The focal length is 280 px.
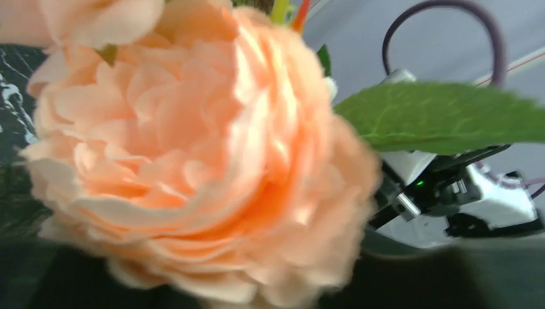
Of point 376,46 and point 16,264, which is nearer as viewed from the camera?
point 16,264

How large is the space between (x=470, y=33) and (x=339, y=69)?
31.6cm

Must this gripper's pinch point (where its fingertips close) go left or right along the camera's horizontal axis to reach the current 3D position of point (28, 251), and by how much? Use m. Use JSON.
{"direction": "left", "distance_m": 0.027}

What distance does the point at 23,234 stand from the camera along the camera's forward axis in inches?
13.03

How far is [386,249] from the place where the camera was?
0.067 meters

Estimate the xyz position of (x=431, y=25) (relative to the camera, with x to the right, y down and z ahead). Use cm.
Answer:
(39.7, -31.8, 66.4)

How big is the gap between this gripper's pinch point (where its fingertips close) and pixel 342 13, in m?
0.744

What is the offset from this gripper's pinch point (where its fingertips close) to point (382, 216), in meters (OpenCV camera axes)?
(0.085, 0.025, 0.051)

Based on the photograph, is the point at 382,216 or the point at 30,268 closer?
the point at 30,268

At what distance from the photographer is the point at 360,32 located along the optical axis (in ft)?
2.428

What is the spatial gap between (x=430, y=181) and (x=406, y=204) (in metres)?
0.111

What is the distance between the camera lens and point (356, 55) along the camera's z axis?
0.768 meters

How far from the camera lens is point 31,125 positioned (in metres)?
0.380

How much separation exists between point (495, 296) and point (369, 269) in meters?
0.029

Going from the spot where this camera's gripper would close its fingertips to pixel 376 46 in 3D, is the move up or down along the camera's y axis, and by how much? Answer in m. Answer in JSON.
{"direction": "up", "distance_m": 0.313}

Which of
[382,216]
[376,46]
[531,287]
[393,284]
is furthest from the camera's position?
[376,46]

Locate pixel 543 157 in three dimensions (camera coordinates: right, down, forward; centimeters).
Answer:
(62.1, 0.0, 61.8)

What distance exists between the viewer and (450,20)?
64.3 centimetres

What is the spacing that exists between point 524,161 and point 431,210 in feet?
1.825

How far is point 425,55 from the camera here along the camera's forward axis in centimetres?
69.5

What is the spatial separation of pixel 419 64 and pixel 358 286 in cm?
79.0

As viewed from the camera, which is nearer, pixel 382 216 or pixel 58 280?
pixel 58 280

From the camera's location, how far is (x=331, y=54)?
799mm

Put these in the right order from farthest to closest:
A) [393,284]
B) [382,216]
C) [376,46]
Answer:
1. [376,46]
2. [382,216]
3. [393,284]

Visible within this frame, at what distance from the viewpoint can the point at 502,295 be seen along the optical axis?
0.031 m

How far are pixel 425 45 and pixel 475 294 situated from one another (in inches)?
31.72

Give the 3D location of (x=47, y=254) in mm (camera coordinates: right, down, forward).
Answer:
(-29, 13, 36)
